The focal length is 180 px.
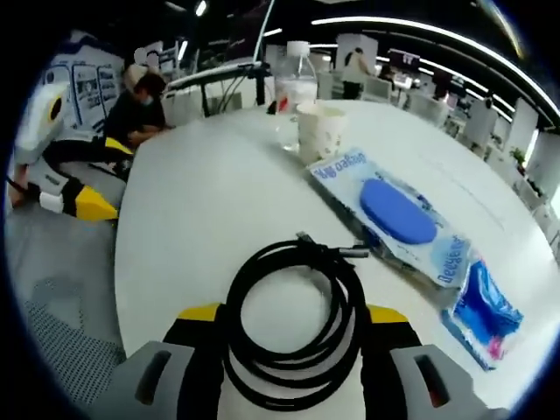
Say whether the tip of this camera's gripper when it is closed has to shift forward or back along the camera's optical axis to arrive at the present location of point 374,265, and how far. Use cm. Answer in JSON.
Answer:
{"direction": "forward", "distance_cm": 2.1}

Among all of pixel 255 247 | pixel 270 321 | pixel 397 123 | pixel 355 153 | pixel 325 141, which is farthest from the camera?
pixel 397 123

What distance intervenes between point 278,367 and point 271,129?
0.38m

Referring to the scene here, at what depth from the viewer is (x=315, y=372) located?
0.09 metres

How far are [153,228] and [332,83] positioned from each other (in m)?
4.03

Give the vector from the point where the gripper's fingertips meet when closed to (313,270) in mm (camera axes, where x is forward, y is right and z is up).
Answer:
(18, 8, 13)

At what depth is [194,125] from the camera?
1.314 ft

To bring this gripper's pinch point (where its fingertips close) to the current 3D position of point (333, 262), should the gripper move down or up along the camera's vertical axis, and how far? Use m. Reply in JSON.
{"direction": "up", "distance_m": 0.022}

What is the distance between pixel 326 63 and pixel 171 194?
15.468ft

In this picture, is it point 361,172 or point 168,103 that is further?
point 168,103

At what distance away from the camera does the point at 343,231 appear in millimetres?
175

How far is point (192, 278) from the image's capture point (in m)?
0.14

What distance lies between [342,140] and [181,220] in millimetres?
309

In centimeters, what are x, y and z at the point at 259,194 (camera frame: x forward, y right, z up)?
(20.7, -3.4, 2.7)

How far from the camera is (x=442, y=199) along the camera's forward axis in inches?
8.71

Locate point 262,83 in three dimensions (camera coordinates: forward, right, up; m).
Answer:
(0.548, -0.098, 0.501)

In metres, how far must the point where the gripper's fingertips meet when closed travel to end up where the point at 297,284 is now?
0.01

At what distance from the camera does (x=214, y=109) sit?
140.2 cm

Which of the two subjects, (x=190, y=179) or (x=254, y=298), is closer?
(x=254, y=298)

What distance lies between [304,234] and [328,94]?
13.214 feet

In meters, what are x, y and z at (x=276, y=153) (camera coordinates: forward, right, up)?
(0.276, -0.019, 0.101)

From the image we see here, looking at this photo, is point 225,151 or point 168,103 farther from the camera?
point 168,103

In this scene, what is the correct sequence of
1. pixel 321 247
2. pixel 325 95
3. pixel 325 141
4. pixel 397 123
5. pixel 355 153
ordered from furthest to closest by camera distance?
pixel 325 95 → pixel 397 123 → pixel 355 153 → pixel 325 141 → pixel 321 247

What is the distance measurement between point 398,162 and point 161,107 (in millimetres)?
1770

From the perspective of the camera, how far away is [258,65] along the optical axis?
1.256ft

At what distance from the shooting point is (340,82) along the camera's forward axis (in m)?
2.80

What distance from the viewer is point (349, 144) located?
12.39 inches
